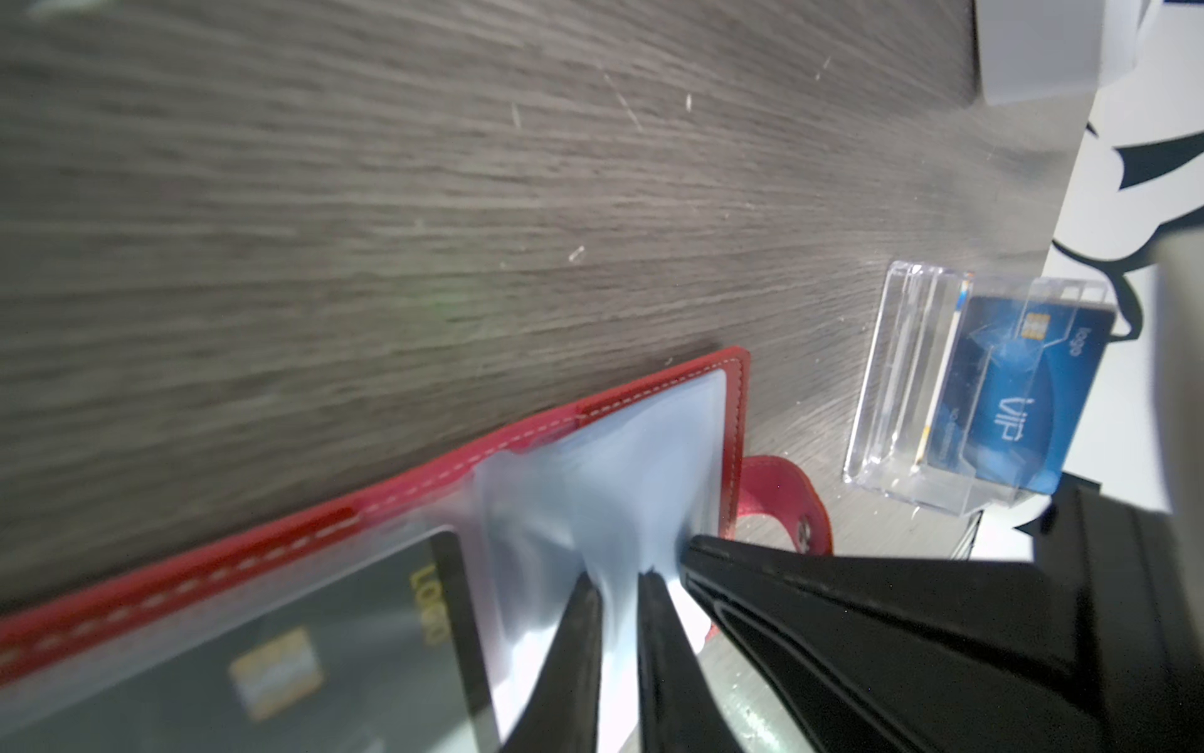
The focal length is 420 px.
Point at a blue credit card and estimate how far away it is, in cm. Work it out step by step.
Location: (1026, 354)
Endpoints: (991, 481), (1042, 303)
Size in pixels = sqrt((1042 - 991)**2 + (481 - 303)**2) = 185 px
Actual size ~ 8.1 cm
Distance from the camera = focal length * actual size / size in pixels = 420 * 8.1 / 185 = 18.4 cm
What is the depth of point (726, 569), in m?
0.101
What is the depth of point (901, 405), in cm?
20.8
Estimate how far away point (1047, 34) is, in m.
0.168
